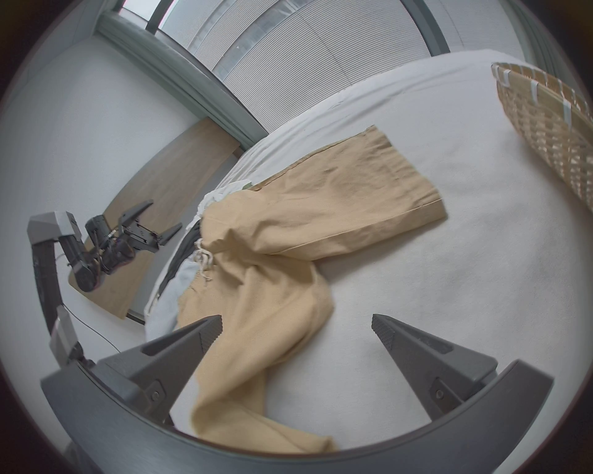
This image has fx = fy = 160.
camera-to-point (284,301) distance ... 15 cm
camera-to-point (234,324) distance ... 14 cm
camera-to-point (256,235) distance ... 18 cm
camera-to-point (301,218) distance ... 17 cm
